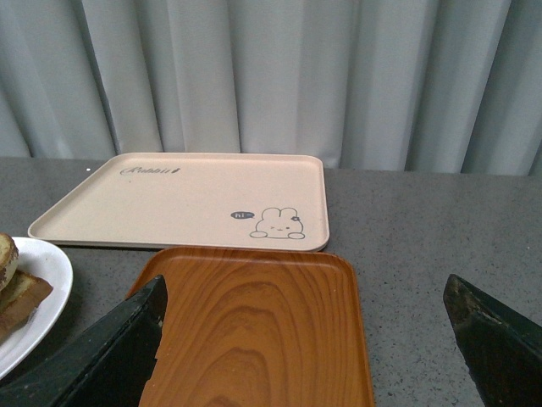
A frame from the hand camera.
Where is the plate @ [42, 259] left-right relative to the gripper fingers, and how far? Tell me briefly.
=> Maybe 250mm to the left.
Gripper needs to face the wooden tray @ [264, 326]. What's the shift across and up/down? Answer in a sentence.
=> You'd go 15mm to the left and 181mm down.
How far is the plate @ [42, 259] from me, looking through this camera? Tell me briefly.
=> Somewhere near 352mm.
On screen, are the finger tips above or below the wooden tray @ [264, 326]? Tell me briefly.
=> In the photo, the finger tips are above the wooden tray @ [264, 326].
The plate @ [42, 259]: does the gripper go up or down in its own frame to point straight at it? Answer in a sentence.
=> It's down in the gripper's frame.
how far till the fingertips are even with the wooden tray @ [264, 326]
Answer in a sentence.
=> That'd be 139mm.
